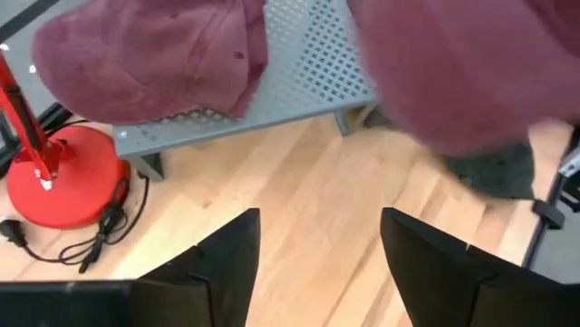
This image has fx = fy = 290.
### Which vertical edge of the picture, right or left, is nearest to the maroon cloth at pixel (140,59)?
left

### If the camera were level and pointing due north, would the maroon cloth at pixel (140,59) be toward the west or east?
west

